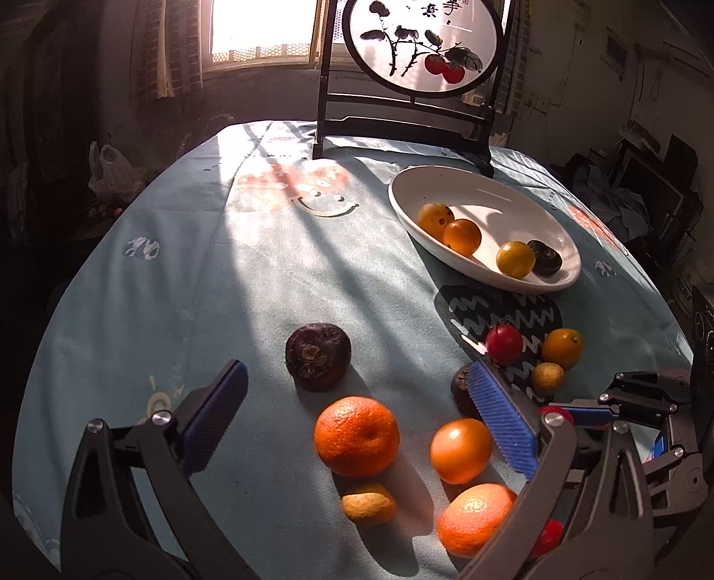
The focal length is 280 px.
### To push the dark brown fruit at (459, 393) away from the dark round fruit at (318, 351), should I put my hand on the left or right side of the dark brown fruit at (459, 393), as seen from the camera?
left

### Which side of the dark brown fruit at (459, 393), left or right, should a spoon go if it must sit between the dark brown fruit at (459, 393) and the dark round fruit at (318, 351) in the picture?
left

### After exchanging the two side halves of this picture, would the right half contain the part of the white plate at (504, 214)?
no

